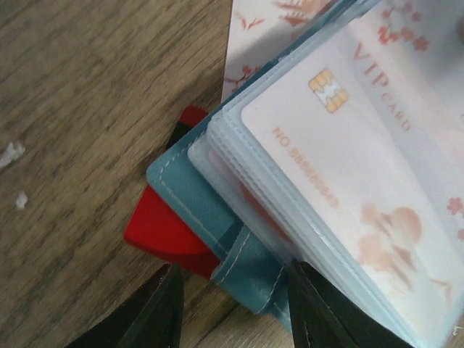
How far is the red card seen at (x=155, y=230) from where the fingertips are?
The fingertips are 33 millimetres from the red card seen at (x=155, y=230).
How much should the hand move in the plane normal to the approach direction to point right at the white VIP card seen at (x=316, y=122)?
Aligning the claw with the white VIP card seen at (x=316, y=122) in the gripper's frame takes 24 millimetres to the right and 50 millimetres up.
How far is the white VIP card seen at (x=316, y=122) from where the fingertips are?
The fingertips are 57 millimetres from the white VIP card seen at (x=316, y=122).
